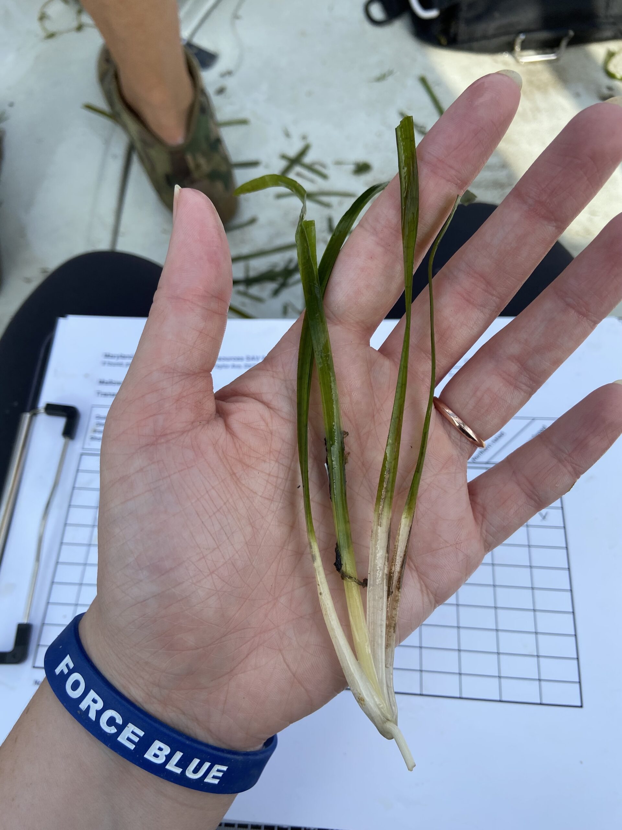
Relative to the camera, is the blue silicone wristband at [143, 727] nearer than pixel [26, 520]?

Yes

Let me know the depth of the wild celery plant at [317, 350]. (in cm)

The depth is 18.4 cm.

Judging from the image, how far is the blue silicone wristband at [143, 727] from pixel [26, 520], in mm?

~89 mm

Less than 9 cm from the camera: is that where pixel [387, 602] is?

No

